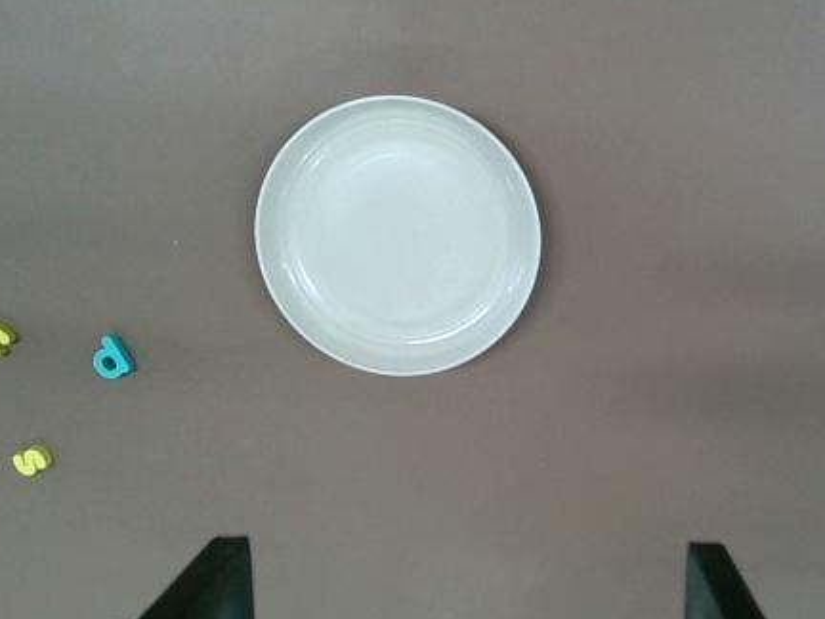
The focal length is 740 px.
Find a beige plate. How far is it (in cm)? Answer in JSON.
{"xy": [398, 232], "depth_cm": 53.5}
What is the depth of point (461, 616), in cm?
62.3
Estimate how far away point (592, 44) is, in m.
0.505
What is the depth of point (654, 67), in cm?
50.8
